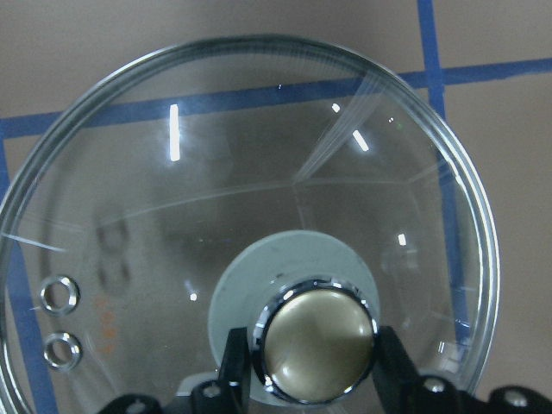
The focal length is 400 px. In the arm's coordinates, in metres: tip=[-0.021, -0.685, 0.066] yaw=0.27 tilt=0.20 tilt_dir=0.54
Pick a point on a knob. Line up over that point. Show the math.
Knob: at (316, 341)
Spot straight below the gripper: (309, 351)
Gap right in the image: about -0.005 m
Gap up in the image: about 0.016 m
Image right, in the arm's axes = (cos(yaw), sin(yaw)) = (cos(0.27), sin(0.27)) = (0.964, 0.267)
Image up, in the arm's axes = (-sin(yaw), cos(yaw)) = (-0.267, 0.964)
Move = gap right * image right + gap up * image up = -0.005 * (0.964, 0.267) + 0.016 * (-0.267, 0.964) = (-0.009, 0.014) m
Goal = tip + move = (-0.021, -0.685) + (-0.009, 0.014) = (-0.030, -0.671) m
Distance to move = sqrt((-0.009)^2 + 0.014^2) = 0.017 m
Lined up already (within 0.02 m)? 0.017 < 0.02, so yes
